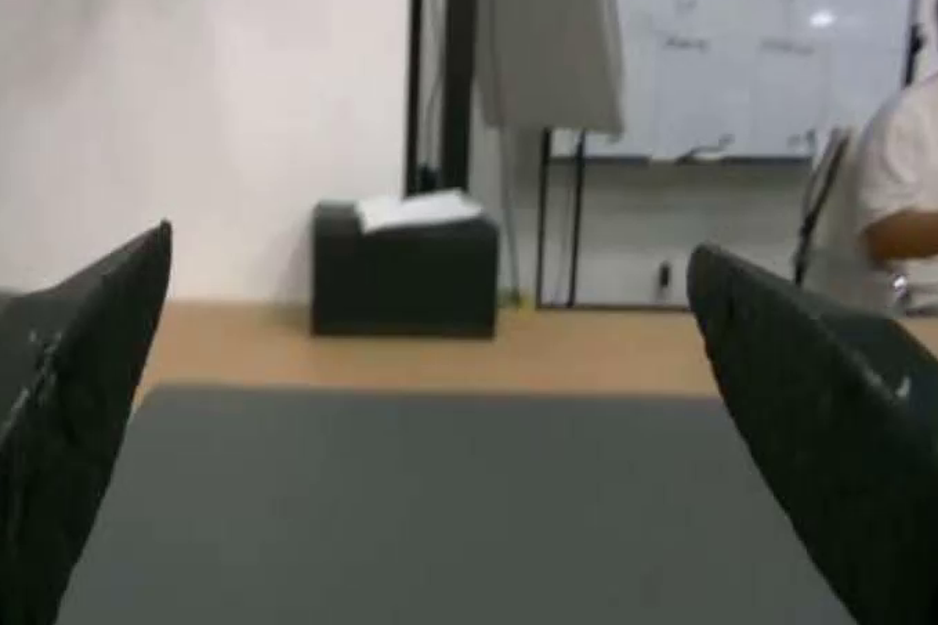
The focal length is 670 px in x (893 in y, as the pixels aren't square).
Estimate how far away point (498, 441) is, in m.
0.519
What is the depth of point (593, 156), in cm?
287.9
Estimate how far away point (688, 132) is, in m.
2.905
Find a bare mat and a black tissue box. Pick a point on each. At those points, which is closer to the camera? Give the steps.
Bare mat: at (433, 541), depth ≈ 40.2 cm
Black tissue box: at (404, 267), depth ≈ 72.1 cm
Comparison: 40.2 < 72.1
Closer to the camera: bare mat
